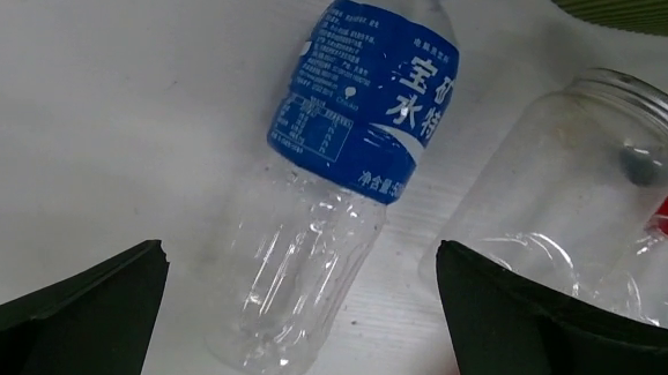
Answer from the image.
**The blue label: how wide? Measure in cm.**
I'd put it at 6.3cm.

**How far does the blue label lie from the point of view of this shot? Measure in cm.**
The blue label sits about 17.1cm away.

